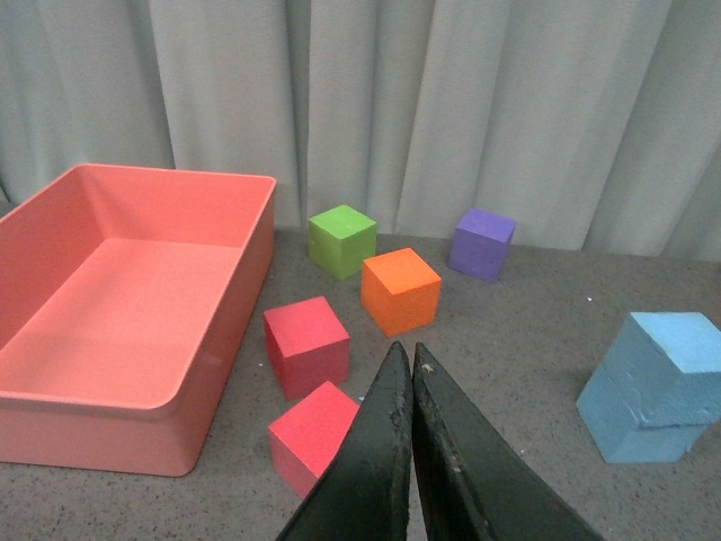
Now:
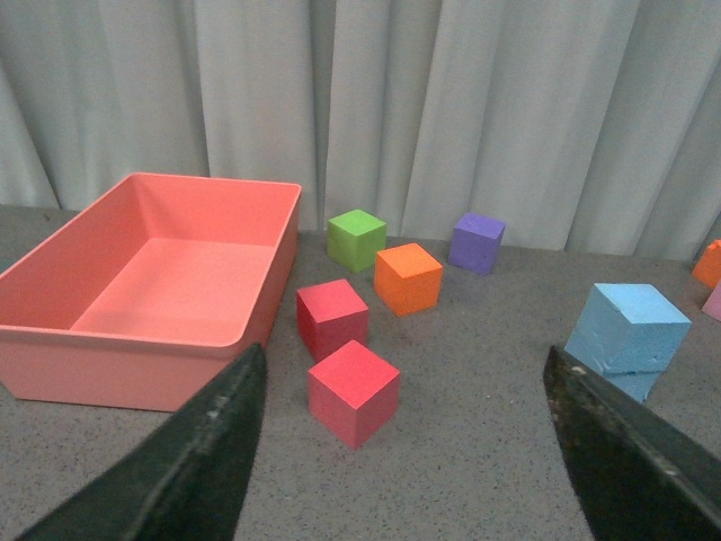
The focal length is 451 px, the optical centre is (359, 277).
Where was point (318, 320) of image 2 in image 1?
[286, 354]
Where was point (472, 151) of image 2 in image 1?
[478, 137]
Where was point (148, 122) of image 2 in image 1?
[97, 102]
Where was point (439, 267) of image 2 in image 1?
[437, 280]
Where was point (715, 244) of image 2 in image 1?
out of view
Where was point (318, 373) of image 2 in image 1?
[280, 430]
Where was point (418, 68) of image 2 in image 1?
[415, 36]
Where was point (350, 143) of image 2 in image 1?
[335, 128]
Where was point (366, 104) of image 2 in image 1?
[353, 81]
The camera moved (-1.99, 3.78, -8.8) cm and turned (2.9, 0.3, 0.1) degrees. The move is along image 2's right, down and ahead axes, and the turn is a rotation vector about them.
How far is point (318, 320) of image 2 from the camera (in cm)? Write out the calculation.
In image 1: (286, 354)
Lens distortion: small
With the camera's turn undone = (286, 354) rotated by (-2.9, -0.3, -0.1) degrees = (283, 378)
Parallax in y = 378 - 320 = 58 px
Pixels from centre = 378 - 277 = 101 px
Depth = (focal length * move down - pixels from centre * move ahead) / parallax = (451 * 3.78 - 101 * (-8.8)) / 58 = (1704.78 - (-888.8)) / 58 = 2593.58 / 58 = 44.7 cm
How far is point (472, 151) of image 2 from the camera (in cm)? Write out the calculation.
In image 1: (478, 137)
Lens distortion: small
With the camera's turn undone = (478, 137) rotated by (-2.9, -0.3, -0.1) degrees = (474, 162)
Parallax in y = 162 - 151 = 11 px
Pixels from centre = 162 - 277 = -115 px
Depth = (focal length * move down - pixels from centre * move ahead) / parallax = (451 * 3.78 - (-115) * (-8.8)) / 11 = (1704.78 - 1012) / 11 = 692.78 / 11 = 63.0 cm
